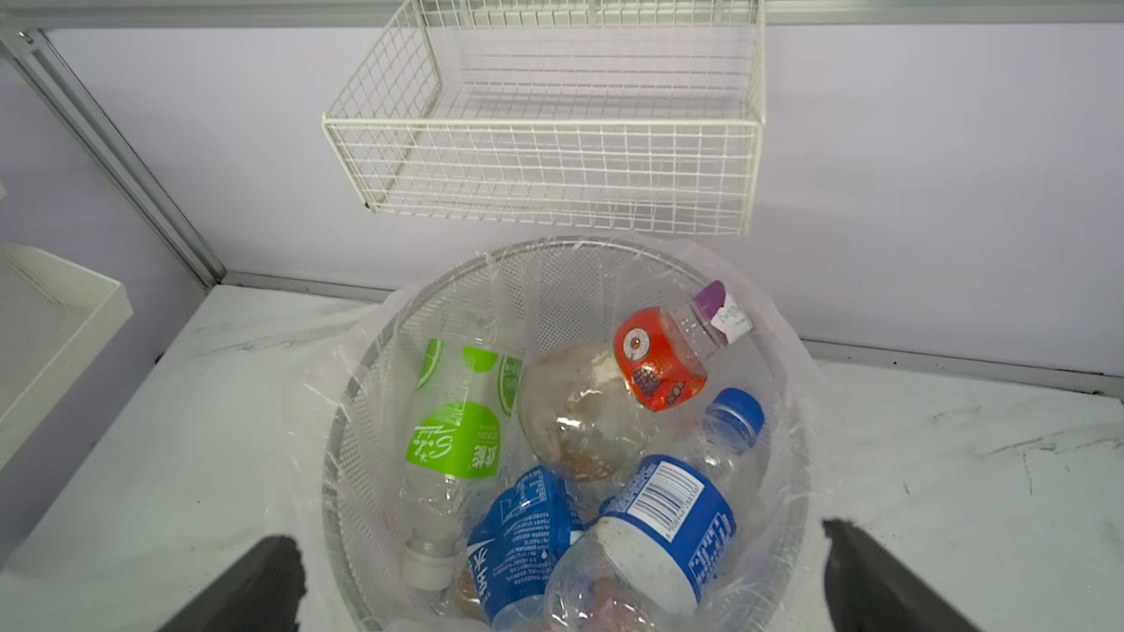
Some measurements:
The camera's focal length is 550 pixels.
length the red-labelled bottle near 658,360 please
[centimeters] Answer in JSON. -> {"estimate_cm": 7.7}
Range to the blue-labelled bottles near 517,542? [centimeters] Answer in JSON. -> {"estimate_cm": 31.9}
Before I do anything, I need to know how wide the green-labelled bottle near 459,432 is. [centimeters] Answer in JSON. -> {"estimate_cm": 6.0}
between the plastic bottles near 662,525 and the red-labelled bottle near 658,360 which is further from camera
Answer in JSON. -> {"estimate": "red-labelled bottle"}
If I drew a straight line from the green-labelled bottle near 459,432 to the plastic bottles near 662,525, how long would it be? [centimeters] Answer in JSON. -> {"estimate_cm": 13.5}
